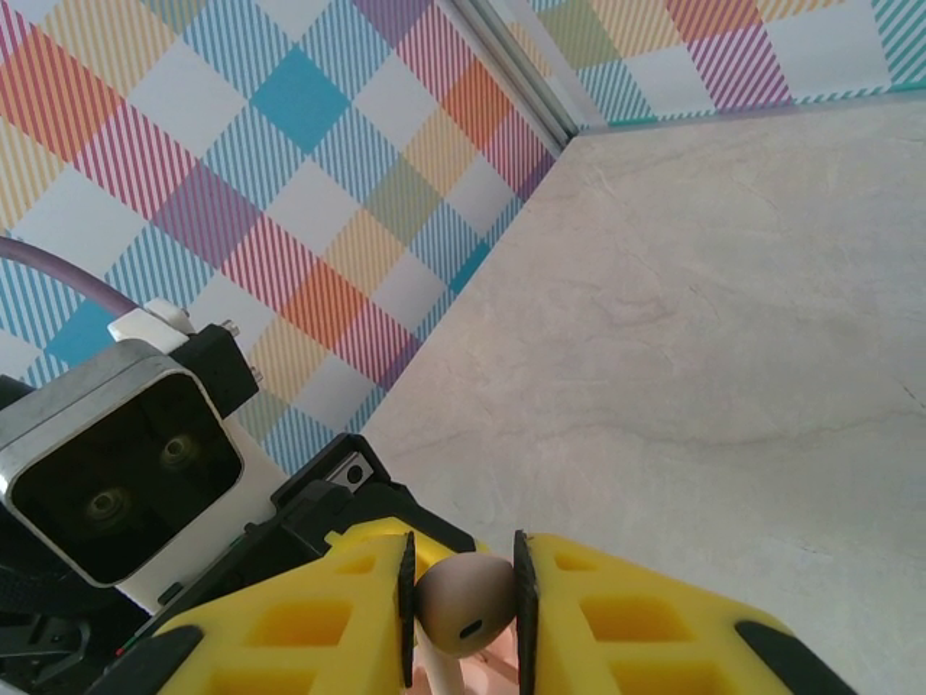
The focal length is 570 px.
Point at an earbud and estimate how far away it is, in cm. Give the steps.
Pixel: (465, 597)
Edges: (447, 557), (490, 643)
Apparent size = √((490 − 447)² + (643 − 557)²) = 96 px
True size ≈ 1.5 cm
Depth = focal length × true size / apparent size = 570 × 1.5 / 96 = 8.9 cm
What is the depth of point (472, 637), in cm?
8.7
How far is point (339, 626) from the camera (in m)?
0.070
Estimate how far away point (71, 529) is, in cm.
11.6
